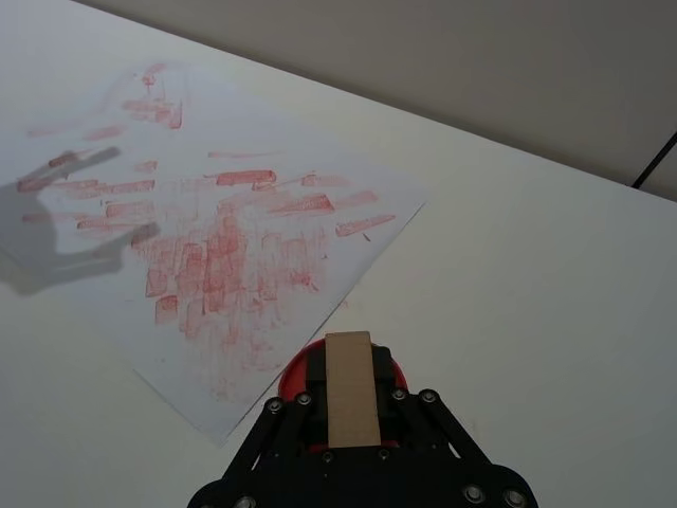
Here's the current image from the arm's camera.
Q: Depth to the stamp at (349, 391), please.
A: 5.6 inches
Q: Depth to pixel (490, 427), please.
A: 8.2 inches
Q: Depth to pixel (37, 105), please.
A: 13.3 inches
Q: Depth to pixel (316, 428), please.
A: 5.4 inches
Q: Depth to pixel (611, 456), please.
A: 8.0 inches
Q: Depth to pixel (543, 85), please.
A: 11.2 inches
